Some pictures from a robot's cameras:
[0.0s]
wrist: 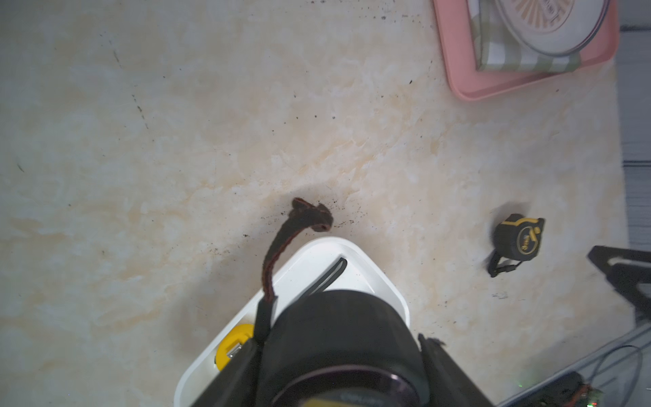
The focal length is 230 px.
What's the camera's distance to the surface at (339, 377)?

about 2.5 in

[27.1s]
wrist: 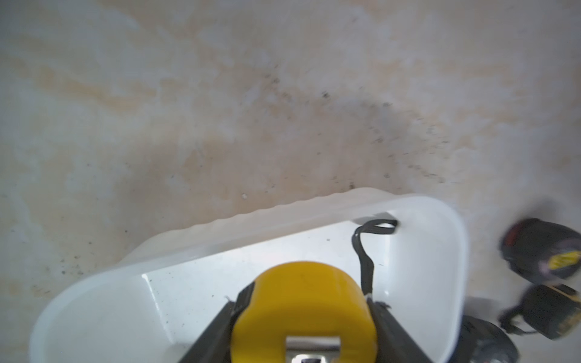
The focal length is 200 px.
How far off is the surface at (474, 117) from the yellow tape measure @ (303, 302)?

about 8.2 in

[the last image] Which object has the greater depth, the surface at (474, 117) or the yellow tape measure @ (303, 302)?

the surface at (474, 117)

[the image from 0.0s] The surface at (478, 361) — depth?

about 14.4 in

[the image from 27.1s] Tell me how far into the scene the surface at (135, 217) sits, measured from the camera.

about 5.6 in

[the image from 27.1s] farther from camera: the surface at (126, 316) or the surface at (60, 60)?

the surface at (126, 316)

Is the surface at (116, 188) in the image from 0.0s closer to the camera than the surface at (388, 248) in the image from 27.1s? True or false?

false

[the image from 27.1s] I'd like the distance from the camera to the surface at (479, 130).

about 7.1 in

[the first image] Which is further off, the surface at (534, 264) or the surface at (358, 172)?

the surface at (534, 264)

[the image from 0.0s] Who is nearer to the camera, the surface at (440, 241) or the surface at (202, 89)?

the surface at (202, 89)

